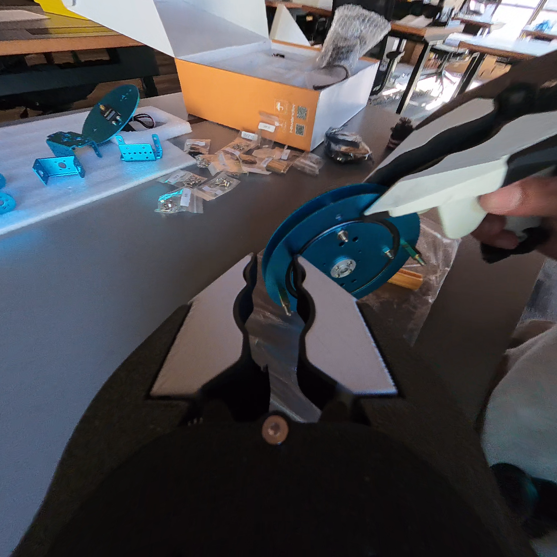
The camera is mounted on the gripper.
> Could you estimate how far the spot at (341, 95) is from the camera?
About 16.5 inches.
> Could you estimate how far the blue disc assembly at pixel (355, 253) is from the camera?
About 6.5 inches.
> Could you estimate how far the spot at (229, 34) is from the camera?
About 21.7 inches.
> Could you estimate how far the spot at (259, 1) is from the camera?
About 22.0 inches.
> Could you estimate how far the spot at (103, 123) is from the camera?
About 14.6 inches.
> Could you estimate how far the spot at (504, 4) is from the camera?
About 136.8 inches.
